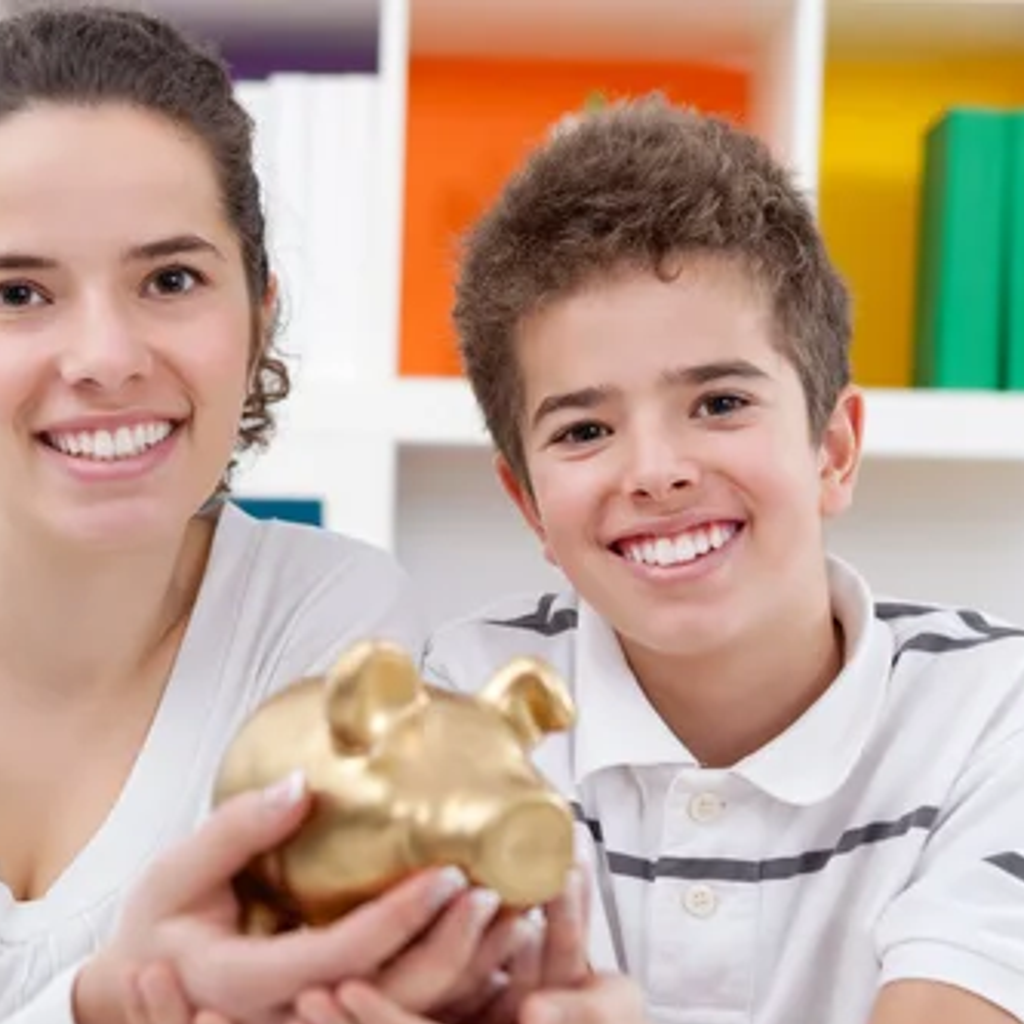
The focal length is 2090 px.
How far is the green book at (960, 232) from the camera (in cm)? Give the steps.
Edge pixels: (966, 109), (957, 388)
Actual size ≈ 27.2 cm
Size in pixels = √((966 - 957)² + (388 - 109)²) = 279 px
Distance from the camera = focal length · actual size / size in pixels = 2090 · 27.2 / 279 = 203.8 cm
